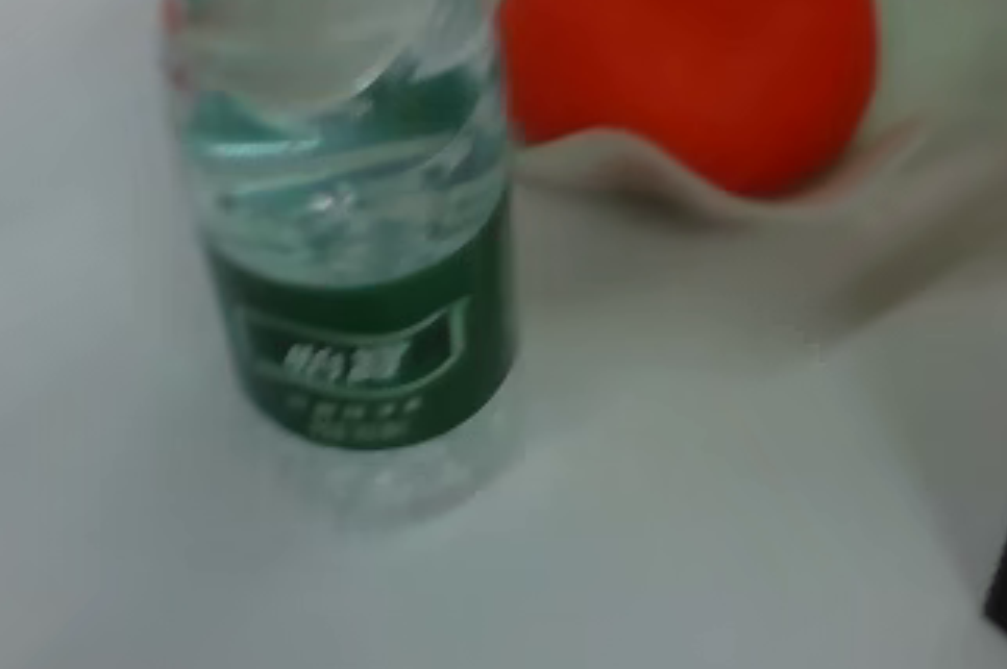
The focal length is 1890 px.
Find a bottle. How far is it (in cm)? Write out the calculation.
Location: (326, 26)
Opposite edges: (173, 118), (495, 54)
Size in the image = √((495 − 173)² + (118 − 54)²) = 328 px
True size ≈ 5.5 cm
Depth = focal length × true size ÷ size in the image = 1890 × 5.5 ÷ 328 = 31.7 cm
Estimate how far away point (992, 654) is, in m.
0.378
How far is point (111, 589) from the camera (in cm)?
39.1
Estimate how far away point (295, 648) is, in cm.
38.2
